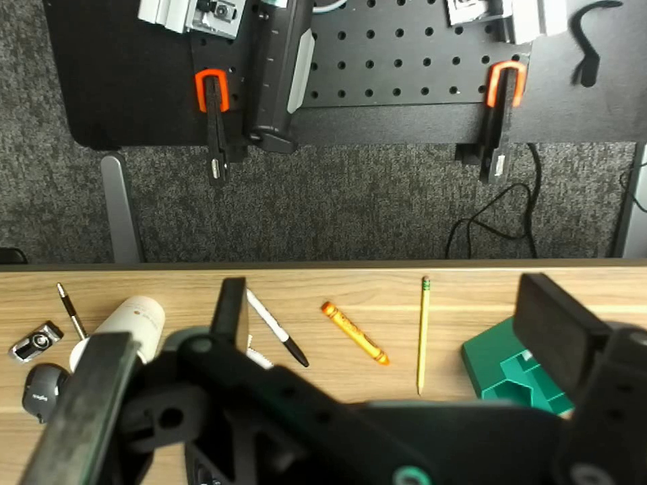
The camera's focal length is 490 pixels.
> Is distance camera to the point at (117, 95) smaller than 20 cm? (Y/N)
N
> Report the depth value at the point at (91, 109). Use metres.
Depth: 0.492 m.
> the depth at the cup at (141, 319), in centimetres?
It's roughly 56.8 cm from the lens.
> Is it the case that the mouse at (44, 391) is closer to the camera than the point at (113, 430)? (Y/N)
N
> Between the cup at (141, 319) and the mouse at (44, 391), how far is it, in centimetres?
It comes to 20.3 cm.
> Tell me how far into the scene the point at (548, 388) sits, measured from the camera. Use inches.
It's about 21.9 in away.
